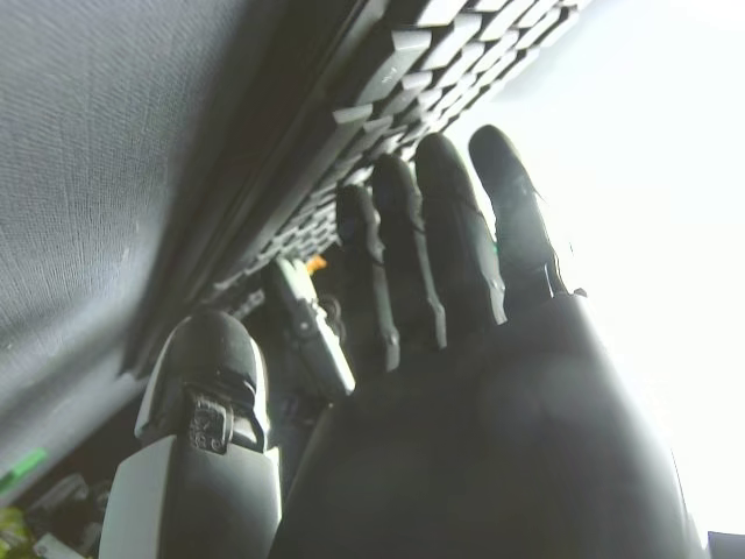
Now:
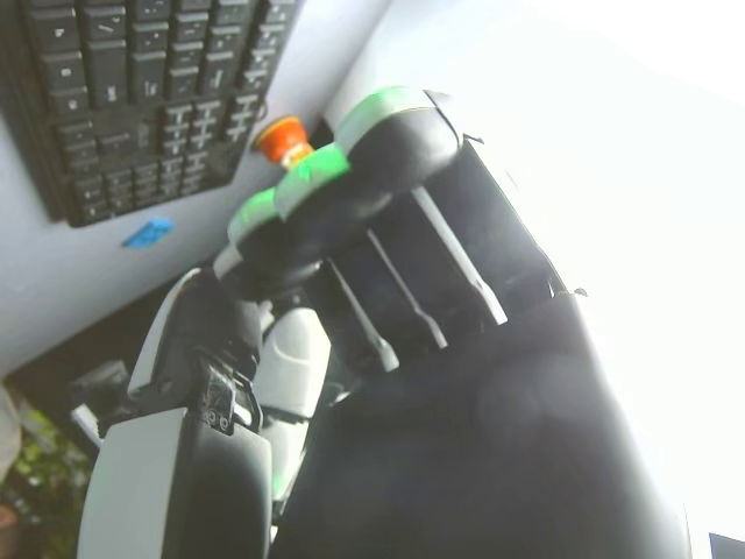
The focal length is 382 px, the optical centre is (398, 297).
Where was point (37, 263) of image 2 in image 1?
[92, 407]
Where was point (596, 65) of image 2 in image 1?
[556, 193]
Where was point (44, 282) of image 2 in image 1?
[88, 417]
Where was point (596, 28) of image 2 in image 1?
[555, 168]
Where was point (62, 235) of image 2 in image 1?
[121, 385]
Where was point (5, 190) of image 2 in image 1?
[104, 376]
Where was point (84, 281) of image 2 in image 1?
[114, 402]
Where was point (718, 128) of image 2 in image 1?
[652, 236]
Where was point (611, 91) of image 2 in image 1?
[569, 210]
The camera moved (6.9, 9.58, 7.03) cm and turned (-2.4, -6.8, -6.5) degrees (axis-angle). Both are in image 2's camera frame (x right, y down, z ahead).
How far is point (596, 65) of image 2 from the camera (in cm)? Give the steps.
In image 1: (556, 193)
Lens distortion: small
Without the rotation = (556, 193) rotated by (2.4, 6.8, 6.5) degrees = (627, 191)
Shift in y = 191 - 65 = 126 px
Pixels from centre = 191 - 297 = -106 px
Depth = (focal length · move down - pixels from centre · move ahead) / shift = (382 · 9.58 - (-106) · 7.03) / 126 = (3659.56 - (-745.18)) / 126 = 4404.74 / 126 = 35.0 cm
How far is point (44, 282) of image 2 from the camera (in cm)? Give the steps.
In image 1: (88, 417)
Lens distortion: small
Without the rotation = (88, 417) rotated by (2.4, 6.8, 6.5) degrees = (150, 361)
Shift in x = 150 - 44 = 106 px
Pixels from centre = 150 - 398 = -248 px
Depth = (focal length · move right - pixels from centre · move ahead) / shift = (382 · 6.9 - (-248) · 7.03) / 106 = (2635.8 - (-1743.44)) / 106 = 4379.24 / 106 = 41.3 cm
